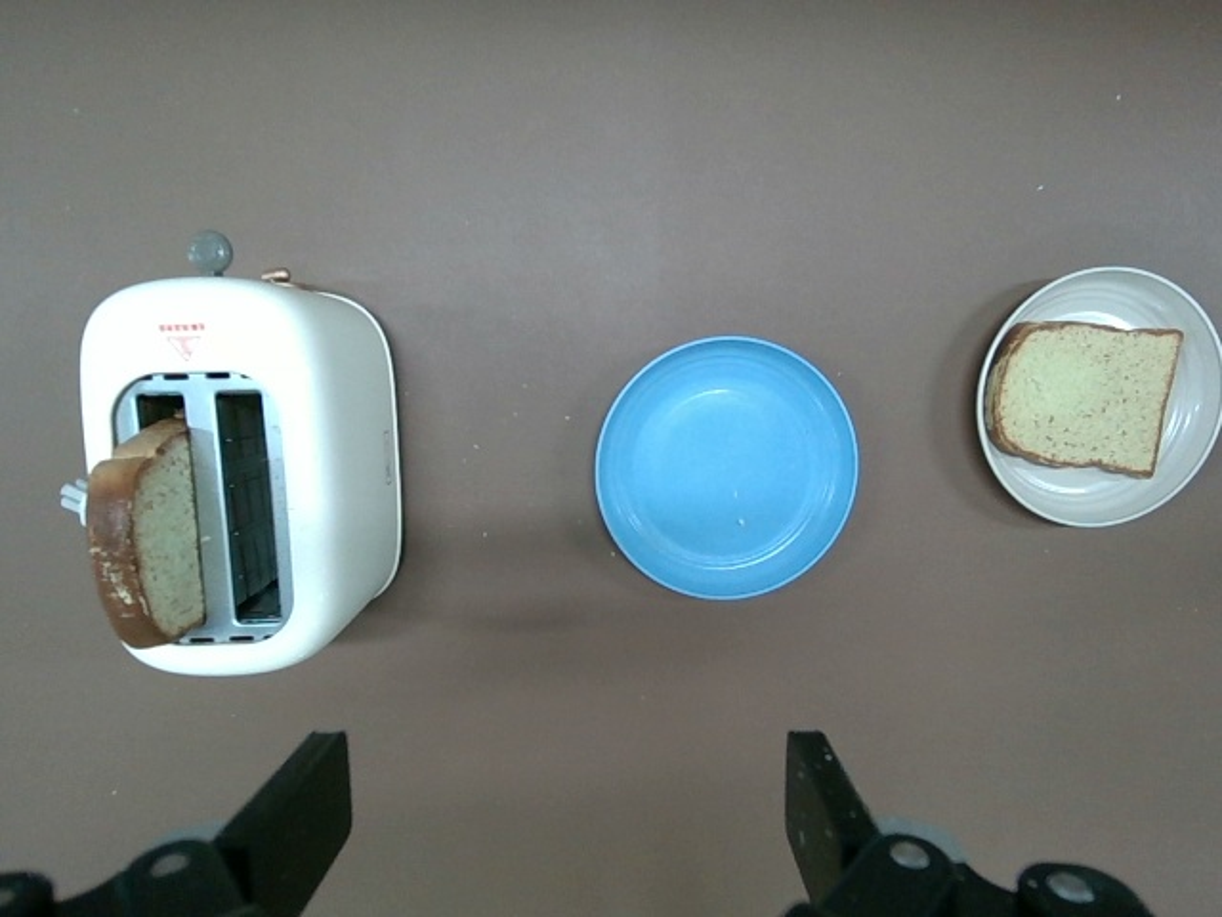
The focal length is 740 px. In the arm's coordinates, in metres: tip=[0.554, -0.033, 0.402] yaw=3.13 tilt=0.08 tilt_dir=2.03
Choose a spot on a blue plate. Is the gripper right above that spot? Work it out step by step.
Blue plate: at (726, 469)
Spot straight below the gripper: (584, 461)
Error right in the image ≈ 0.109 m
Error up in the image ≈ -0.008 m
Image right, in the arm's axes = (cos(yaw), sin(yaw)) = (cos(3.13), sin(3.13)) = (-1.000, 0.012)
Image up, in the arm's axes = (-sin(yaw), cos(yaw)) = (-0.012, -1.000)
Move = error right * image right + error up * image up = 0.109 * (-1.000, 0.012) + (-0.008) * (-0.012, -1.000) = (-0.109, 0.009) m
Goal = tip + move = (0.554, -0.033) + (-0.109, 0.009) = (0.445, -0.024) m
Distance to move = sqrt((-0.109)^2 + 0.009^2) = 0.109 m
Lined up (within 0.02 m)? 0.109 >= 0.02, so no
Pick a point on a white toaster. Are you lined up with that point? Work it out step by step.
White toaster: at (348, 440)
Spot straight below the gripper: (584, 461)
Error right in the image ≈ -0.138 m
Error up in the image ≈ 0.035 m
Image right, in the arm's axes = (cos(yaw), sin(yaw)) = (cos(3.13), sin(3.13)) = (-1.000, 0.012)
Image up, in the arm's axes = (-sin(yaw), cos(yaw)) = (-0.012, -1.000)
Move = error right * image right + error up * image up = -0.138 * (-1.000, 0.012) + 0.035 * (-0.012, -1.000) = (0.138, -0.037) m
Goal = tip + move = (0.554, -0.033) + (0.138, -0.037) = (0.692, -0.070) m
Distance to move = sqrt(0.138^2 + (-0.037)^2) = 0.143 m
Lined up (within 0.02 m)? 0.143 >= 0.02, so no
